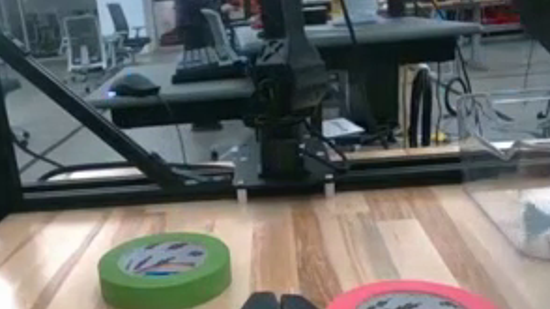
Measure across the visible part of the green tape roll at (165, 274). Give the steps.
True size ≈ 11.3 cm
Edge pixels: (99, 279), (229, 266)
Size in pixels = √((229 − 99)² + (279 − 266)²) = 131 px
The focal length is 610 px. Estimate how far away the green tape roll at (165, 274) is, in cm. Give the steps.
Distance from the camera = focal length × true size / size in pixels = 610 × 11.3 / 131 = 52.6 cm
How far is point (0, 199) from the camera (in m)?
0.774
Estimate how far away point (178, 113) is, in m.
1.154
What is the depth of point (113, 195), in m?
0.775
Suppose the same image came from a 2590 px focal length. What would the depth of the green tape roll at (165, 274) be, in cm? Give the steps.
Distance from the camera = focal length × true size / size in pixels = 2590 × 11.3 / 131 = 223.4 cm
